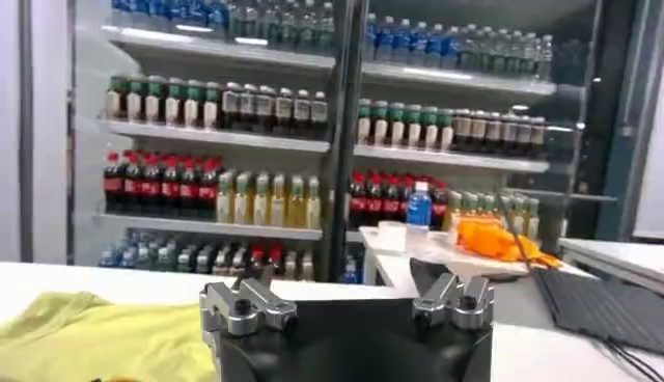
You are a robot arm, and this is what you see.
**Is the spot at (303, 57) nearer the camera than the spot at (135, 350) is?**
no

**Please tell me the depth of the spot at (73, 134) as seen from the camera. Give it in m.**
1.20m

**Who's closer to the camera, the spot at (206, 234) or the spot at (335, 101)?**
the spot at (335, 101)

